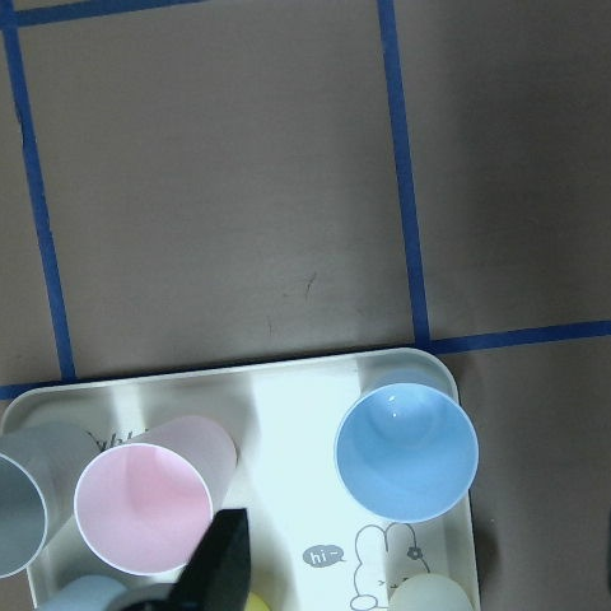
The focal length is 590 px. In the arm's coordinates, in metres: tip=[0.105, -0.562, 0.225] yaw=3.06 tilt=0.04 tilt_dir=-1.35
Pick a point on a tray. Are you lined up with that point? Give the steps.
Tray: pixel (325, 554)
Spot straight below the gripper: (416, 380)
Gap right in the picture ≈ -0.065 m
Gap up in the picture ≈ -0.130 m
Picture right, in the arm's axes = (cos(yaw), sin(yaw)) = (cos(3.06), sin(3.06)) = (-0.997, 0.082)
Picture up, in the arm's axes = (-sin(yaw), cos(yaw)) = (-0.082, -0.997)
Move = gap right × picture right + gap up × picture up = -0.065 × (-0.997, 0.082) + (-0.130) × (-0.082, -0.997) = (0.075, 0.124) m
New position = tip + move = (0.105, -0.562) + (0.075, 0.124) = (0.180, -0.438) m
Distance to move = √(0.075² + 0.124²) = 0.145 m
Lined up (within 0.02 m)? 0.145 ≥ 0.02, so no
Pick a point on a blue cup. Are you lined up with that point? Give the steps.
Blue cup: pixel (406, 448)
Spot straight below the gripper: (416, 380)
Gap right in the picture ≈ -0.007 m
Gap up in the picture ≈ -0.053 m
Picture right, in the arm's axes = (cos(yaw), sin(yaw)) = (cos(3.06), sin(3.06)) = (-0.997, 0.082)
Picture up, in the arm's axes = (-sin(yaw), cos(yaw)) = (-0.082, -0.997)
Move = gap right × picture right + gap up × picture up = -0.007 × (-0.997, 0.082) + (-0.053) × (-0.082, -0.997) = (0.011, 0.052) m
New position = tip + move = (0.105, -0.562) + (0.011, 0.052) = (0.116, -0.510) m
Distance to move = √(0.011² + 0.052²) = 0.053 m
Lined up (within 0.02 m)? 0.053 ≥ 0.02, so no
